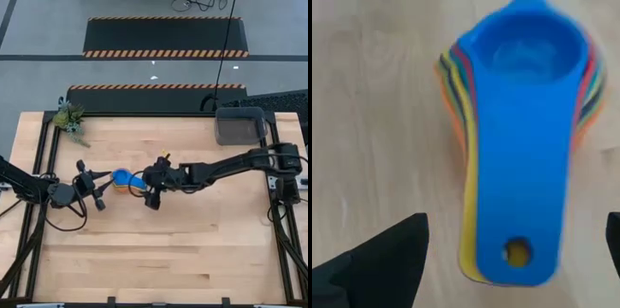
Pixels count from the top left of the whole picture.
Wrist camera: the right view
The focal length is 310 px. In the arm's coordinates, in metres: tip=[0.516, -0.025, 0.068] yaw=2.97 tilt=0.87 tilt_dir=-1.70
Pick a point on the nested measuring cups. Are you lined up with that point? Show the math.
Nested measuring cups: at (515, 142)
Spot straight below the gripper: (515, 227)
Offset right in the picture ≈ 0.001 m
Offset up in the picture ≈ 0.032 m
Picture right, in the arm's axes = (cos(yaw), sin(yaw)) = (cos(2.97), sin(2.97)) = (-0.985, 0.171)
Picture up, in the arm's axes = (-sin(yaw), cos(yaw)) = (-0.171, -0.985)
Move = offset right · picture right + offset up · picture up = 0.001 · (-0.985, 0.171) + 0.032 · (-0.171, -0.985) = (-0.006, -0.031) m
Goal = tip + move = (0.516, -0.025) + (-0.006, -0.031) = (0.510, -0.056) m
Distance to move = √((-0.006)² + (-0.031)²) = 0.032 m
Lined up (within 0.02 m)? 0.032 ≥ 0.02, so no
